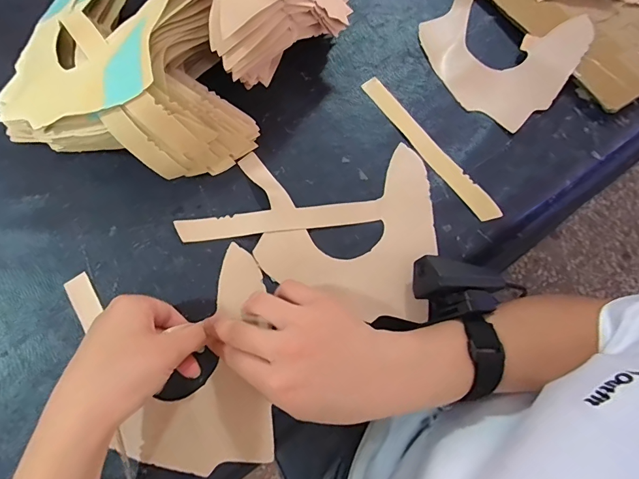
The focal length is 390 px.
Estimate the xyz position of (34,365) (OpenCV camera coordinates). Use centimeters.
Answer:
(-22.5, 9.8, 31.4)

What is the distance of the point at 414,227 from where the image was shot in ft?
1.144

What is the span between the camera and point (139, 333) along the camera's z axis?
25.9cm

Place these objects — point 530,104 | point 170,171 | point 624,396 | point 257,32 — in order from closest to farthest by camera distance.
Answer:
point 624,396
point 257,32
point 170,171
point 530,104

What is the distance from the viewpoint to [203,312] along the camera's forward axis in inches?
12.79

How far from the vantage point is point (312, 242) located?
34.4cm

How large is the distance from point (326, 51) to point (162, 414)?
363 millimetres

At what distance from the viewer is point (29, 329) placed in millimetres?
321

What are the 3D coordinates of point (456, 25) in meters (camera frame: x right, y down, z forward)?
(0.145, -0.229, 0.399)

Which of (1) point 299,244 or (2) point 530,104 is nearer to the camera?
(1) point 299,244

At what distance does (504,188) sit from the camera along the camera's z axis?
1.197 ft

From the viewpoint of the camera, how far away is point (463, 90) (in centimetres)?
38.7

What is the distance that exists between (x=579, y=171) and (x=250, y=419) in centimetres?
36.3

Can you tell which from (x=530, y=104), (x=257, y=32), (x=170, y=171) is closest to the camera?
(x=257, y=32)

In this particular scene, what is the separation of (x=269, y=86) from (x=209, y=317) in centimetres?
22.9

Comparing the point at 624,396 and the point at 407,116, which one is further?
the point at 407,116

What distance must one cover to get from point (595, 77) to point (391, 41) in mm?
201

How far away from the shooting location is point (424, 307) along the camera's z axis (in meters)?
0.332

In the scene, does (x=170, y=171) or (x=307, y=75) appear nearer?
(x=170, y=171)

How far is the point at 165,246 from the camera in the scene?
34.0 centimetres

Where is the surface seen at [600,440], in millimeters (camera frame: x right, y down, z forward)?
(140, 99, 212)

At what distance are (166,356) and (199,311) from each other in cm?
6.5

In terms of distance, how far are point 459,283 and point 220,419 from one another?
0.677ft
